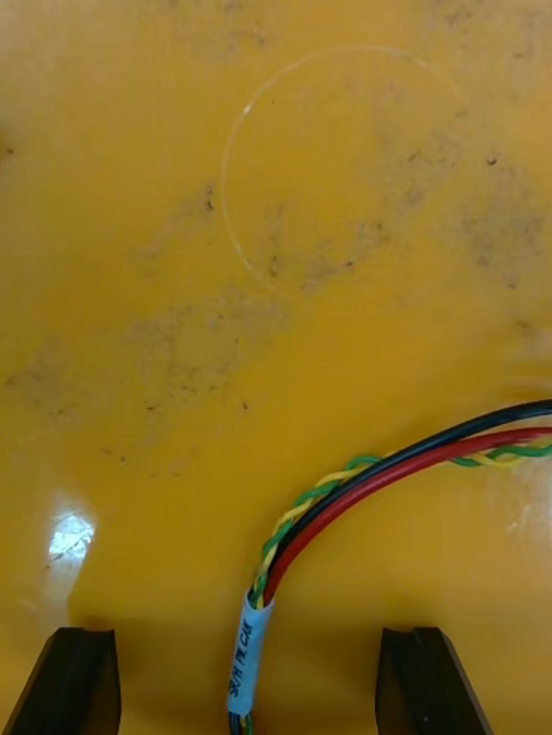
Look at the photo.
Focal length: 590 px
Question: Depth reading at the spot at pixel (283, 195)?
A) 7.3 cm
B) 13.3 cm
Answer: A

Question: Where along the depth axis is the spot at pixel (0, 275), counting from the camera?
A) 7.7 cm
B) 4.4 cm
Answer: A

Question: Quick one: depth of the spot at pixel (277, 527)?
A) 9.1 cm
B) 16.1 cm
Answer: A

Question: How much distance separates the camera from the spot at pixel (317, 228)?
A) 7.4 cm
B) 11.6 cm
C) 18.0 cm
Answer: A

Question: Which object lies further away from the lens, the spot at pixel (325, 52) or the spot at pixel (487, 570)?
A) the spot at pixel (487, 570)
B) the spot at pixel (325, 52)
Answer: A

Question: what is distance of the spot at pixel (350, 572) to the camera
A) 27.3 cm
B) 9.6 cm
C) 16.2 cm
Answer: B

